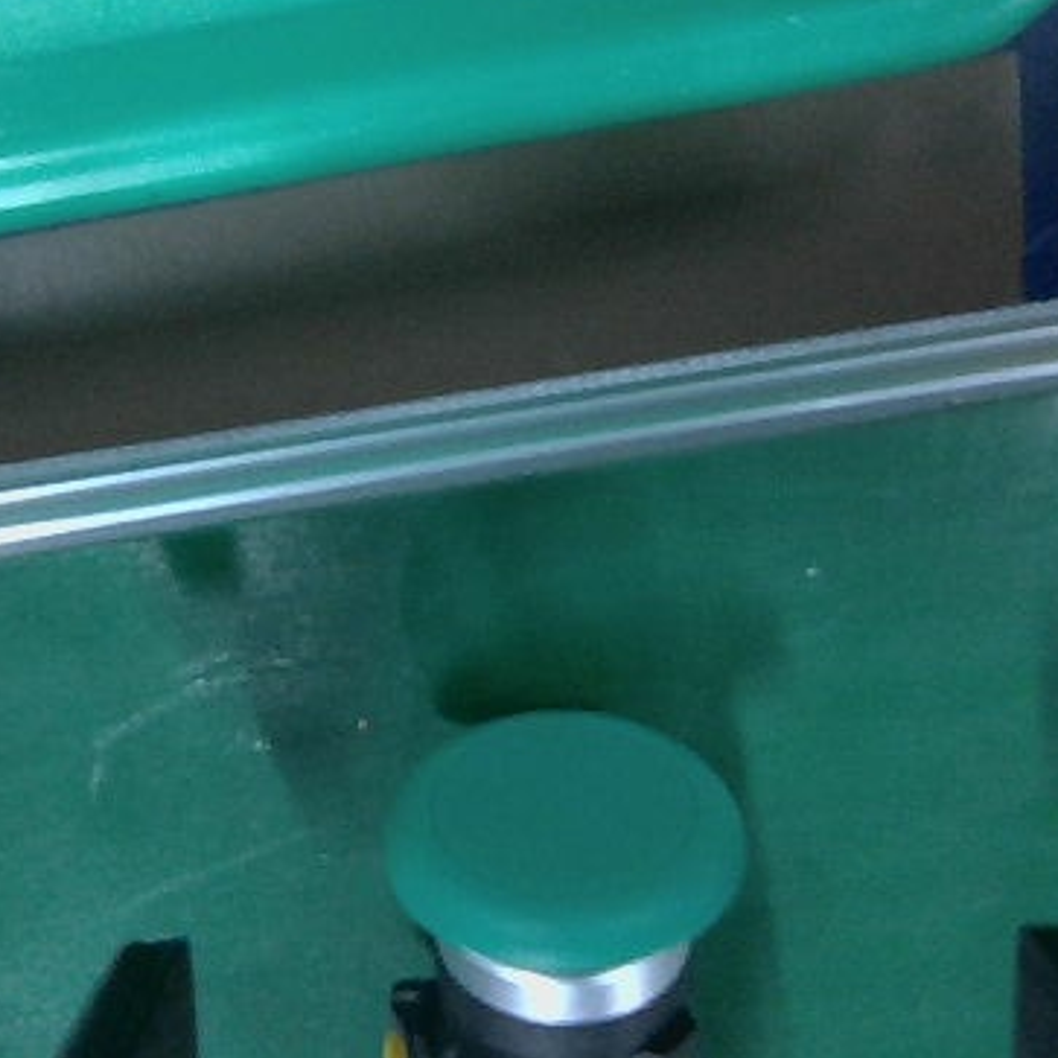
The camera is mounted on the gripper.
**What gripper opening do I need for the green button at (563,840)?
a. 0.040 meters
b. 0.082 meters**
a. 0.040 meters

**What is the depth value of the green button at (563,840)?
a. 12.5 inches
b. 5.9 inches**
b. 5.9 inches

